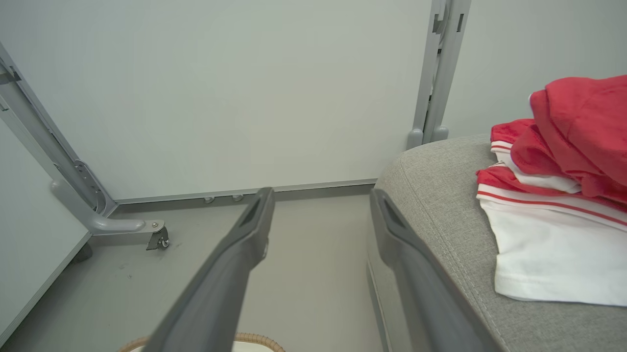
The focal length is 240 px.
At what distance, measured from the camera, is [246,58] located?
0.536 m

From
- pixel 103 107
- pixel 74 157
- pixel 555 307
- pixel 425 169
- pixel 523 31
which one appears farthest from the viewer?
pixel 74 157

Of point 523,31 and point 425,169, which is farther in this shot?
point 523,31

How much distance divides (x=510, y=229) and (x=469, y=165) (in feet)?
0.382

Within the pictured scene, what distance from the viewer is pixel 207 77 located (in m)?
0.558

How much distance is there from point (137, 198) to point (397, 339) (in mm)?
829

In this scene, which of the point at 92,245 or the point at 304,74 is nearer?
the point at 304,74

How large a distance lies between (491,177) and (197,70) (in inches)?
23.42

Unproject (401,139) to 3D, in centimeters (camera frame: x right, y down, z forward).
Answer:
(24.5, -10.2, 66.4)

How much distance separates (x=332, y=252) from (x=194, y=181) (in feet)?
1.522

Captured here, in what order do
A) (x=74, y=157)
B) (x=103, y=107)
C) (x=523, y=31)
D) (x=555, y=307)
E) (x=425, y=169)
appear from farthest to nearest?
(x=74, y=157)
(x=103, y=107)
(x=523, y=31)
(x=425, y=169)
(x=555, y=307)

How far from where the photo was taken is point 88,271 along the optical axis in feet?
2.143

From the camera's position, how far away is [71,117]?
599 millimetres

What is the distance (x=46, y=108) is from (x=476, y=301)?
3.116 feet

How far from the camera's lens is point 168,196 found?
0.765 m

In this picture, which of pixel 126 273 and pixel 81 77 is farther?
pixel 126 273

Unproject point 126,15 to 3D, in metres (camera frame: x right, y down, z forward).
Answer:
(-0.386, -0.332, 0.476)

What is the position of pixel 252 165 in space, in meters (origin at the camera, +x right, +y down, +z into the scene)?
(-0.178, -0.028, 0.704)

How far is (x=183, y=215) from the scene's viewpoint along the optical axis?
2.623 ft

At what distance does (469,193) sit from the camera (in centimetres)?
27.4

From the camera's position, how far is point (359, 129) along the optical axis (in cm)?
64.4

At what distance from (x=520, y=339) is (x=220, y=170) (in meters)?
0.702

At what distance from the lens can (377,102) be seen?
603 mm
